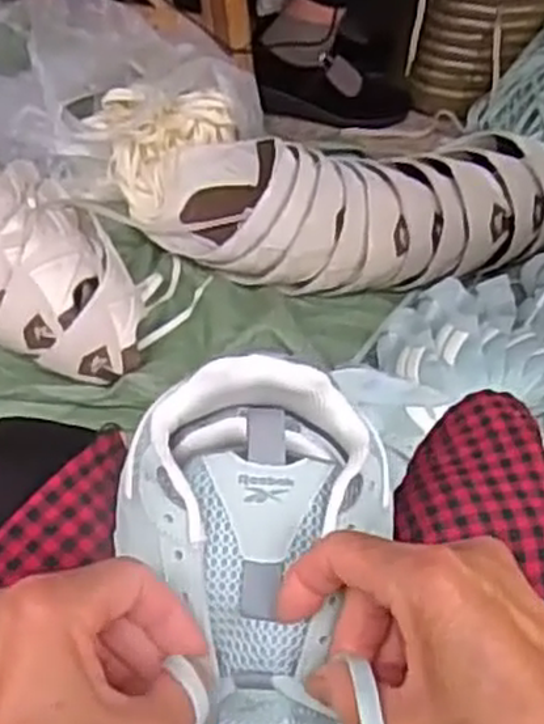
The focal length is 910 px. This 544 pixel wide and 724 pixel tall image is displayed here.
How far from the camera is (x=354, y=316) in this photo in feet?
3.350

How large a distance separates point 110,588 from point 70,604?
20 millimetres

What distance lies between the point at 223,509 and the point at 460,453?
128mm

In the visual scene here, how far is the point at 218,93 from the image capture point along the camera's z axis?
3.688 ft

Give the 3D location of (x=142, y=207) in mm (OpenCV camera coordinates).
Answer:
(-153, -180, 1089)

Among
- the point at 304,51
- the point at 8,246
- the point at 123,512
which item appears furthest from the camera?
the point at 304,51

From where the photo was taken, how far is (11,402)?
0.916m

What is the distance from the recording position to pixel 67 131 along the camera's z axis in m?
1.123

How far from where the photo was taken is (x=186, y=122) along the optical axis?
3.691 feet

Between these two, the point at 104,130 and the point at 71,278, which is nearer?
the point at 71,278

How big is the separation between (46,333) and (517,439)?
0.581m

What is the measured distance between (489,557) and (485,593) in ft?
0.049

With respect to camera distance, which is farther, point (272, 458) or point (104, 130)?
point (104, 130)

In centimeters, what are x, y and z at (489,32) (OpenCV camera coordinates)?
(28.5, -43.1, 125.8)

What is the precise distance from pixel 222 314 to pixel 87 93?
35.1 centimetres

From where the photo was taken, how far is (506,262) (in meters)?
1.052

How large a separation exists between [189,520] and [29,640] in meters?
0.087

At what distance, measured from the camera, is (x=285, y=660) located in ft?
1.170

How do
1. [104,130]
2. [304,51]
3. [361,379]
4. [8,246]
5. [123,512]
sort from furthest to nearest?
1. [304,51]
2. [104,130]
3. [8,246]
4. [361,379]
5. [123,512]

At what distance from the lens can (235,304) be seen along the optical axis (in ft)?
3.312

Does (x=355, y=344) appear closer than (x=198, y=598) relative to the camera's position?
No

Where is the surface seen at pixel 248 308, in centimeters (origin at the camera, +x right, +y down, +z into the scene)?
(-2.6, -5.7, 100.2)

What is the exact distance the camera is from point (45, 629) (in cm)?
29.6
